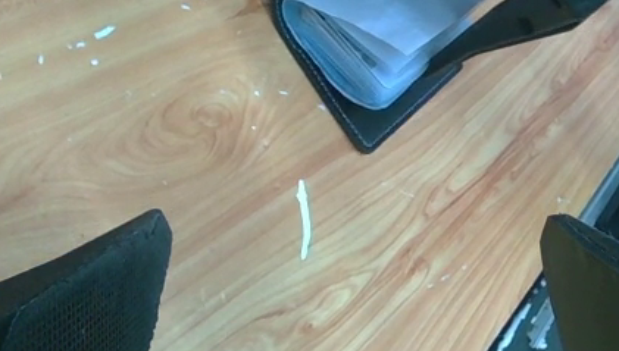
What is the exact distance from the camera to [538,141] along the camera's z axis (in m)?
0.40

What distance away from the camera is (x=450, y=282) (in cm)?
31.3

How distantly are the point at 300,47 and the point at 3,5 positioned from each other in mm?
121

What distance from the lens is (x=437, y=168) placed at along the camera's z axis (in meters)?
0.33

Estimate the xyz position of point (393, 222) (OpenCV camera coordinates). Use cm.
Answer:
(4.0, 2.2, 30.0)

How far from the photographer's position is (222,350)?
23.3 cm

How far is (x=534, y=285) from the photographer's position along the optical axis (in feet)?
1.17

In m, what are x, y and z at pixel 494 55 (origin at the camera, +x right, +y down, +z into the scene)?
(0.118, -0.077, 0.393)

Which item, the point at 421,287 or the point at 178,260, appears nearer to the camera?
the point at 178,260

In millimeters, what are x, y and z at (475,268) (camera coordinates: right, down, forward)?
(87, 48, 327)

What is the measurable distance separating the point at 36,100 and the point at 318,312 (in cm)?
13.2

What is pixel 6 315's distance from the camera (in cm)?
8.9

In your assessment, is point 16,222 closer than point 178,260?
Yes

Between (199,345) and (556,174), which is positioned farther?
(556,174)

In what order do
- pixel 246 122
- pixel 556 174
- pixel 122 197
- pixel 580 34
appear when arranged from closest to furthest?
1. pixel 122 197
2. pixel 246 122
3. pixel 556 174
4. pixel 580 34

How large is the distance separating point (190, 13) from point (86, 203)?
9.2cm

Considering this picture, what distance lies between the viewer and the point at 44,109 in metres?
0.22

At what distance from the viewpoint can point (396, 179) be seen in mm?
309

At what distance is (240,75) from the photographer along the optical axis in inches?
10.63

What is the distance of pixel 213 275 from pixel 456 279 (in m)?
0.14

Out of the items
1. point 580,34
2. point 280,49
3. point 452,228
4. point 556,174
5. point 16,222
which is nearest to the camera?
point 16,222

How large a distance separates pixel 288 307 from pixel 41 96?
4.67 inches
